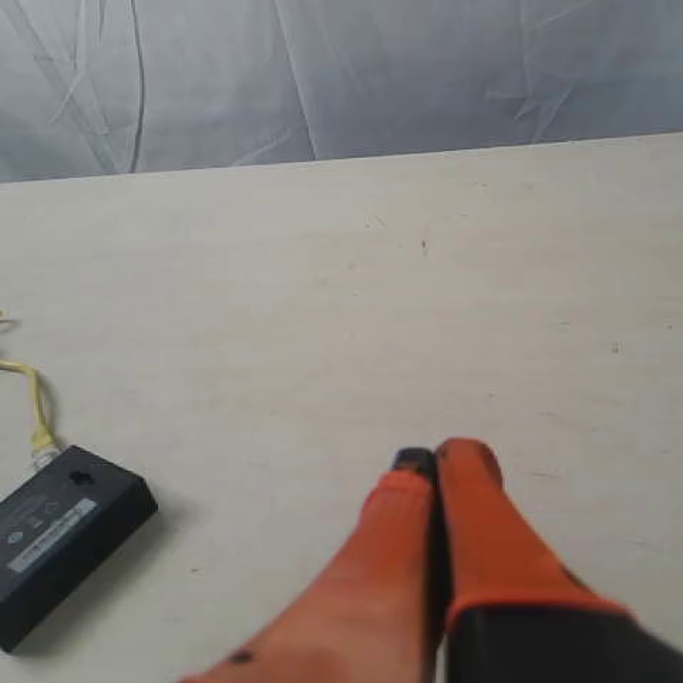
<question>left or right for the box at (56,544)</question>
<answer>That's left.</answer>
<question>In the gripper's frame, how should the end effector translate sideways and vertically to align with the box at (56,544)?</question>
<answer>It's 0.167 meters left and 0.133 meters down.</answer>
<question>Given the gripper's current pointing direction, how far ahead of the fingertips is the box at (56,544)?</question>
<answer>I'd say 0.160 meters.</answer>
